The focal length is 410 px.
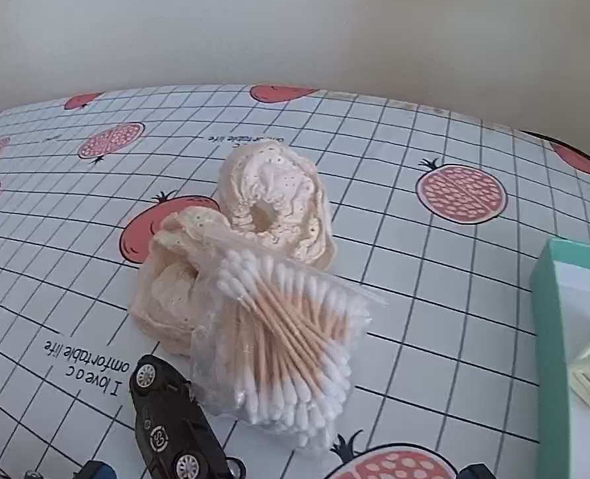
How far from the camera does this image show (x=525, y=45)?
0.33 meters

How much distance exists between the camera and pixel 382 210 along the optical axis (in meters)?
0.25

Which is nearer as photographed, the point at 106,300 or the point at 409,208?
the point at 106,300

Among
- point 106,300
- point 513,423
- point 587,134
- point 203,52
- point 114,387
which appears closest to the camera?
point 513,423

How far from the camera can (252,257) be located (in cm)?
17.6

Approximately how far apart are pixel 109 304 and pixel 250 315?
109 millimetres

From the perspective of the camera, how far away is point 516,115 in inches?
14.96

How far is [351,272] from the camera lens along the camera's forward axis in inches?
8.67

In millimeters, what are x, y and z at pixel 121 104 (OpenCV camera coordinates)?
(-201, -173, 441)

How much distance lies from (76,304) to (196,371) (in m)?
0.12

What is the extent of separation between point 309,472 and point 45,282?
8.50 inches

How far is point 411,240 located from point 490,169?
111 mm

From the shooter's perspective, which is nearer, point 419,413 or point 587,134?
point 419,413

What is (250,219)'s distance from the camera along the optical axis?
21.1cm

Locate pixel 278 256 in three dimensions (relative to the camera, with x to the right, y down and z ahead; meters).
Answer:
(-0.007, 0.007, 0.183)

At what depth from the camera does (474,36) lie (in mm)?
348

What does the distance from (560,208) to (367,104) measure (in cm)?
18.9

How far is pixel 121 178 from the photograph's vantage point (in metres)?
0.32

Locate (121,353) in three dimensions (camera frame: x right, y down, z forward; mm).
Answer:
(-93, 57, 196)

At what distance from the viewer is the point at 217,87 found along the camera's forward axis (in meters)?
0.42

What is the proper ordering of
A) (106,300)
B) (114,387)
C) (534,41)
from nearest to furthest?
(114,387) < (106,300) < (534,41)

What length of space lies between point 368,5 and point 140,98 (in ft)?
0.89

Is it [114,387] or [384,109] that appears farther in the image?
[384,109]
